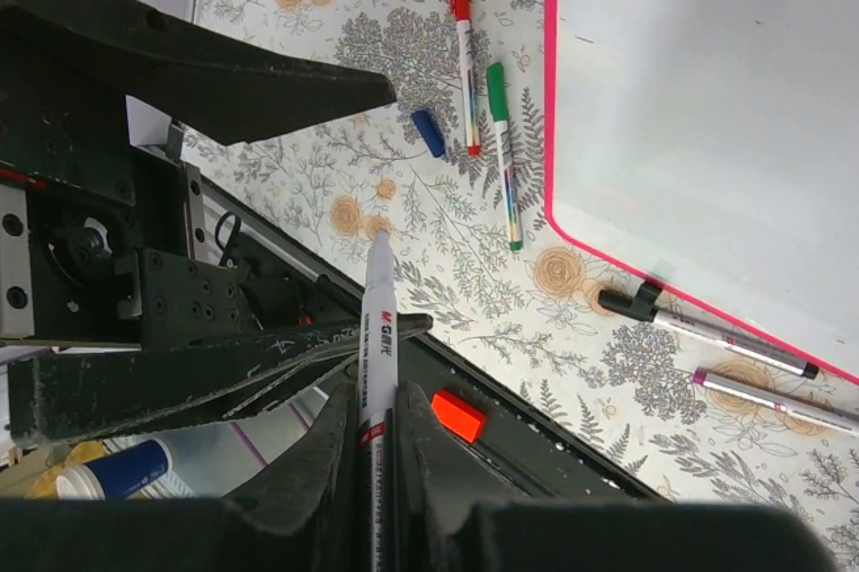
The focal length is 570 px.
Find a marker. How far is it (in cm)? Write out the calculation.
Location: (497, 104)
Endpoints: (493, 64), (515, 250)
Apparent span = √((515 - 493)² + (250 - 64)²) = 187 px
True span ≈ 14.1 cm
Distance = focal length × true span / apparent span = 570 × 14.1 / 187 = 43.0 cm
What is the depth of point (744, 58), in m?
0.212
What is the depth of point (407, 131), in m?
0.491
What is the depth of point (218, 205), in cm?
66.0
